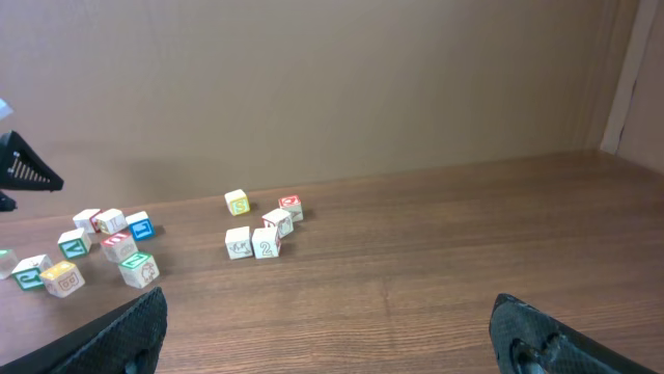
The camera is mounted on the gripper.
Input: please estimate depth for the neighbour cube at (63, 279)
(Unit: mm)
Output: 411 mm.
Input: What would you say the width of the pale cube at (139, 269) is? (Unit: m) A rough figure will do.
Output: Probably around 0.04 m.
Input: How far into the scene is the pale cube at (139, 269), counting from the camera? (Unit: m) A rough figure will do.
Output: Roughly 0.41 m.
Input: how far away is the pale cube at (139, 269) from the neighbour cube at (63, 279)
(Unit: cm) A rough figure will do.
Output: roughly 10 cm
